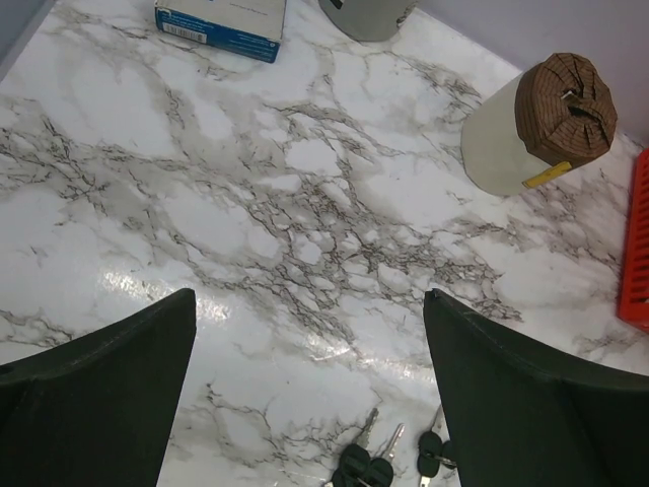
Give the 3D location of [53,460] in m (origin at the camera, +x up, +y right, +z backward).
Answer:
(-0.039, -0.050, -0.072)

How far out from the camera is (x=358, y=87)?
0.440 meters

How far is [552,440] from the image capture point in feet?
0.216

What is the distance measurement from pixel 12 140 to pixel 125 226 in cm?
11.1

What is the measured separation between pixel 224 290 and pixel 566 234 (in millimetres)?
419

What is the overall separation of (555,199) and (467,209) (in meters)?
0.138

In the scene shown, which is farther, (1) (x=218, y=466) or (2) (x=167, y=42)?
(2) (x=167, y=42)

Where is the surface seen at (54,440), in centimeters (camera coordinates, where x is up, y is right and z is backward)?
(-3.5, -5.0, -7.2)

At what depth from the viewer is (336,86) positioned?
430 millimetres

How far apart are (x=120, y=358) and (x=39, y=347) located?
10.49 inches

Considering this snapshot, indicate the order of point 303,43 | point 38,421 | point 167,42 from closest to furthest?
point 38,421 < point 167,42 < point 303,43

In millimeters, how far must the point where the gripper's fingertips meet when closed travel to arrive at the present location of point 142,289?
230

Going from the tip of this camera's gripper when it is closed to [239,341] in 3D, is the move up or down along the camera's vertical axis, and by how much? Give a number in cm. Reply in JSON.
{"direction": "down", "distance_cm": 6.1}

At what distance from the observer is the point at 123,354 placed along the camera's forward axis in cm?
9.5

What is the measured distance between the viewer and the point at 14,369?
77mm

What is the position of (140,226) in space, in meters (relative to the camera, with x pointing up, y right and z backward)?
(0.018, -0.159, -0.337)

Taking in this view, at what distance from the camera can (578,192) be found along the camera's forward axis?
51.6cm

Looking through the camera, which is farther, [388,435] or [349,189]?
[349,189]

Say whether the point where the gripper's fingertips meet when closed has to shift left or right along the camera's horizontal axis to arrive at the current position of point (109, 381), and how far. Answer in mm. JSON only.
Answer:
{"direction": "left", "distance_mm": 43}

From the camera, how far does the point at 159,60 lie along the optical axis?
373mm

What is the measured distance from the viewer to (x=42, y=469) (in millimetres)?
70

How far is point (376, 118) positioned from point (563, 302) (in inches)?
12.15

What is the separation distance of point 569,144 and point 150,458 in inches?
16.00

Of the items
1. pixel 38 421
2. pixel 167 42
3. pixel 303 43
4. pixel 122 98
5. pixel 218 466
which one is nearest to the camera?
pixel 38 421

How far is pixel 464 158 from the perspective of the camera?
0.459 m

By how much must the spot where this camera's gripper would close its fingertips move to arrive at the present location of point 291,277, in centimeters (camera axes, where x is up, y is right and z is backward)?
(-0.8, -2.7, -22.0)

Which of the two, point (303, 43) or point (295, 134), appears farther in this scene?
point (303, 43)
